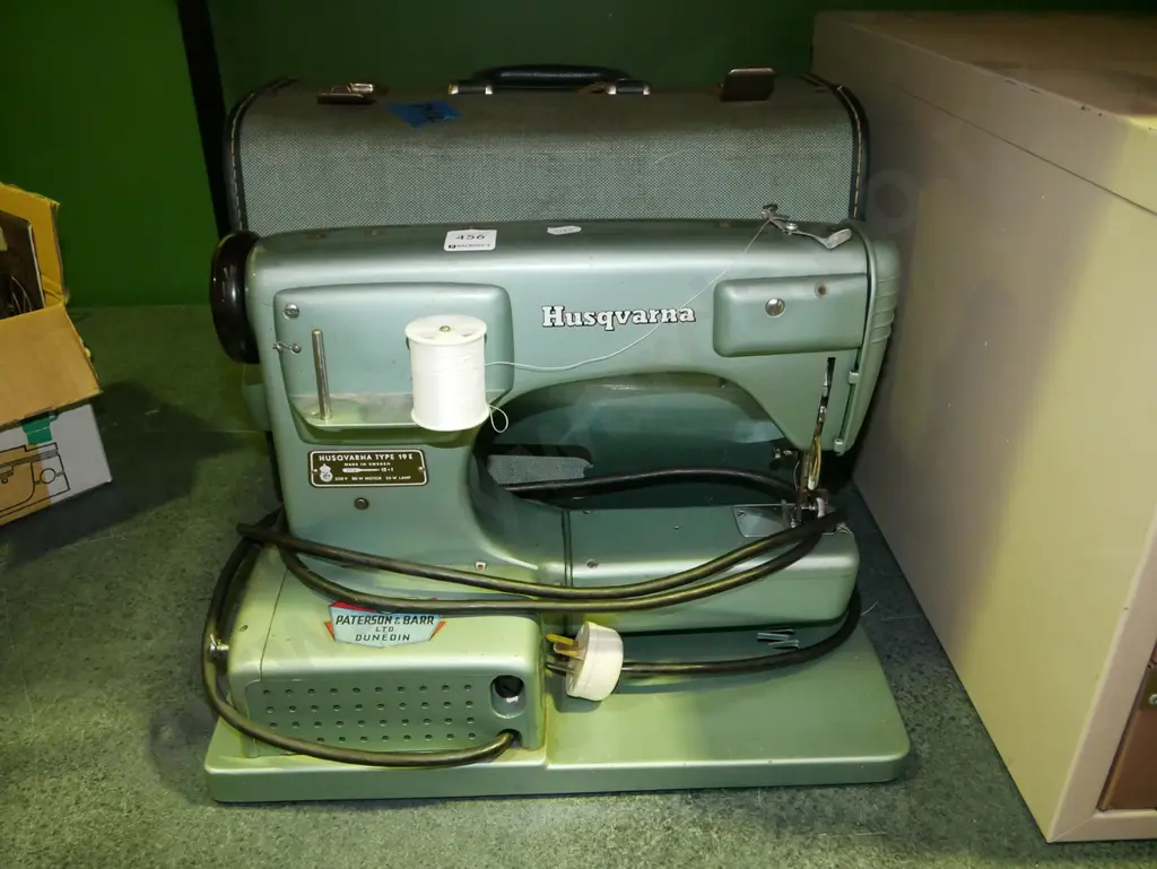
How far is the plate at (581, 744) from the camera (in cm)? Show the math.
Opposite edges: (217, 801), (896, 699)
Actual span: about 43.6 cm
Apparent span = sqrt((896 - 217)^2 + (801 - 699)^2) = 687 px
Focal length: about 1000 px
Depth = focal length * actual span / apparent span = 1000 * 43.6 / 687 = 63.5 cm
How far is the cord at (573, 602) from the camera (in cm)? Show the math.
Opposite edges: (200, 650), (859, 606)
Actual span: about 39.8 cm
Apparent span = sqrt((859 - 200)^2 + (650 - 606)^2) = 660 px
Depth = focal length * actual span / apparent span = 1000 * 39.8 / 660 = 60.3 cm
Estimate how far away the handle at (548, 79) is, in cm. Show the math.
Opposite edges: (449, 84), (647, 82)
Actual span: about 14.0 cm
Apparent span = sqrt((647 - 449)^2 + (84 - 82)^2) = 198 px
Depth = focal length * actual span / apparent span = 1000 * 14.0 / 198 = 70.7 cm
